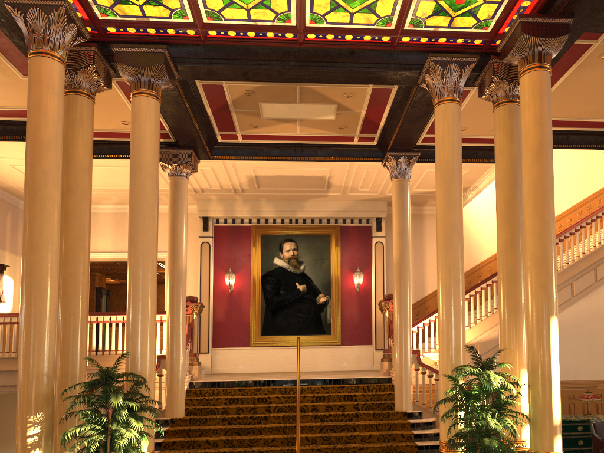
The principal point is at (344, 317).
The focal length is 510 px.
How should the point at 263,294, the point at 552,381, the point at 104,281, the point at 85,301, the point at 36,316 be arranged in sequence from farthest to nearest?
the point at 104,281 > the point at 263,294 > the point at 85,301 > the point at 552,381 > the point at 36,316

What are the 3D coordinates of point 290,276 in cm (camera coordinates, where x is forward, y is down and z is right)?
(1454, -116, -149)

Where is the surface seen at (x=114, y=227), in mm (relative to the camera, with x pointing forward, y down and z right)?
(14480, -2555, -6465)

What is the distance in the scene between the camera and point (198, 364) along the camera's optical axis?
1064 cm

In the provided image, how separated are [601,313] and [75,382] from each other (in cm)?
1056

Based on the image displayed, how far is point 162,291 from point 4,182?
25.5 ft

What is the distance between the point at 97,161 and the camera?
11173mm

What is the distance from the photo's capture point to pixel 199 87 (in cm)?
787

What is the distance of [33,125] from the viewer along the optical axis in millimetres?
5476

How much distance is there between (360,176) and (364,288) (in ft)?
11.4

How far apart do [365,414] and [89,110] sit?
651 centimetres

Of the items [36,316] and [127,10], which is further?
[127,10]

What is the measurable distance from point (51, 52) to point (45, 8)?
1.38 ft

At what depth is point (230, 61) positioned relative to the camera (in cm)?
680

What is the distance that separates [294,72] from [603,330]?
8.77 m

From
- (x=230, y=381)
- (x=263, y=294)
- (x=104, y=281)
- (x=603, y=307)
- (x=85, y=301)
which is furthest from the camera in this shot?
(x=104, y=281)

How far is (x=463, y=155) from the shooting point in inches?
413

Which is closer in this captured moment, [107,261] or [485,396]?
[485,396]

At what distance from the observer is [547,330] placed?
580cm

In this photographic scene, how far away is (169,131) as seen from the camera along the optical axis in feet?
30.9

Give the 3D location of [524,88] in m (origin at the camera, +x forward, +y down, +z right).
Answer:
(6.08, -2.72, 2.12)

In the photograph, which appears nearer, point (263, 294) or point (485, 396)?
point (485, 396)

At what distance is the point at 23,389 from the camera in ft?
17.4
